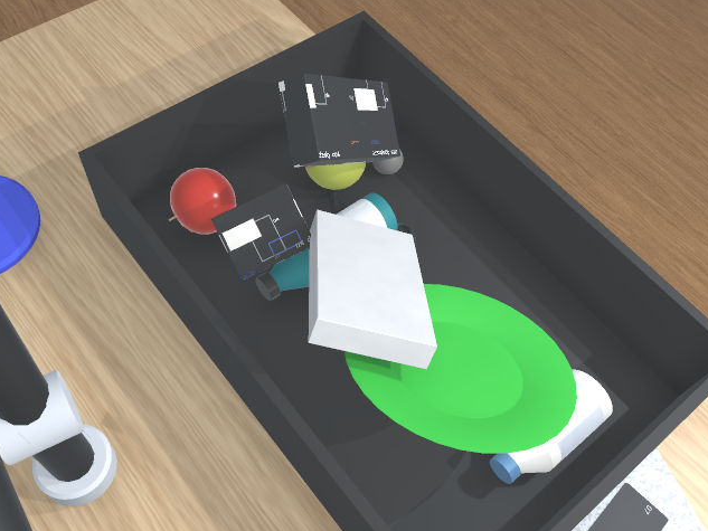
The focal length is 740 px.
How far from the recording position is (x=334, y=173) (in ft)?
2.868

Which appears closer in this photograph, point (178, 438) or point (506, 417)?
point (506, 417)

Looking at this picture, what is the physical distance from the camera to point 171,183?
0.916m

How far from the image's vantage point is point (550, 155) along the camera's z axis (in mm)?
1836

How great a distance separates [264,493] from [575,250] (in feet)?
1.420

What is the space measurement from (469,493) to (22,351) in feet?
1.479

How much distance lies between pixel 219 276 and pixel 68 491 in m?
0.282

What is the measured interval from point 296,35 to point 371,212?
37.3 cm

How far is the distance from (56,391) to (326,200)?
0.435 m

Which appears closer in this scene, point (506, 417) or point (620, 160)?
point (506, 417)

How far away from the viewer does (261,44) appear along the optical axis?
1.062 metres

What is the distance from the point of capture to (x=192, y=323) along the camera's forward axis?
0.780 meters

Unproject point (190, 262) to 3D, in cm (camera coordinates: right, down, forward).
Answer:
(-19.2, -0.4, 86.4)

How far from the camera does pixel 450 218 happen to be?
3.041 ft

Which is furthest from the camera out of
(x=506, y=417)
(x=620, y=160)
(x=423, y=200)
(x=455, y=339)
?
(x=620, y=160)

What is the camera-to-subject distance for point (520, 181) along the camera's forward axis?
33.49 inches

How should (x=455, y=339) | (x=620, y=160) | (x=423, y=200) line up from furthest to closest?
(x=620, y=160)
(x=423, y=200)
(x=455, y=339)

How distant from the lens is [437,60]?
6.481 feet

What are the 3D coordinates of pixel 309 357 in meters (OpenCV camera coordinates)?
(-0.050, 0.102, 0.815)

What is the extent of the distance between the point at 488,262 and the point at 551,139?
42.21 inches

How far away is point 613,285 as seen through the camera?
817 millimetres

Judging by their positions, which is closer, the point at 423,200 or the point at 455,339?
the point at 455,339

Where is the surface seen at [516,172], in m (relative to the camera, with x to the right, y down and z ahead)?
(0.187, -0.107, 0.848)
